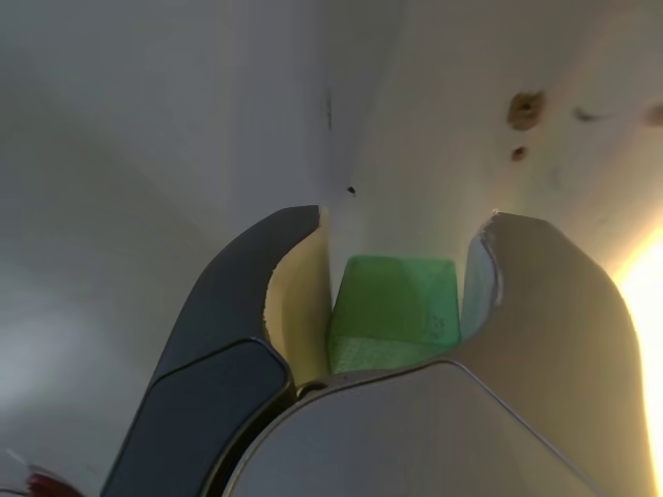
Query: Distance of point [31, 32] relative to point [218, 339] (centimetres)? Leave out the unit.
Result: 15.1
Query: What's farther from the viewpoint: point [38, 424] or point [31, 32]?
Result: point [38, 424]
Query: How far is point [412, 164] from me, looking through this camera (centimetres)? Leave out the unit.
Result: 14.4
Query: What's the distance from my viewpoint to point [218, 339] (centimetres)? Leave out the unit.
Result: 7.4
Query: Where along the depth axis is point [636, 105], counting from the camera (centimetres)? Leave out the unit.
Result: 11.9
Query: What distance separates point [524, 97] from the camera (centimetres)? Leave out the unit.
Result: 12.4
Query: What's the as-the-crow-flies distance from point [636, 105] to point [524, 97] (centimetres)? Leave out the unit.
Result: 3.1
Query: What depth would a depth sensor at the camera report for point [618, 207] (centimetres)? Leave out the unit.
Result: 13.6
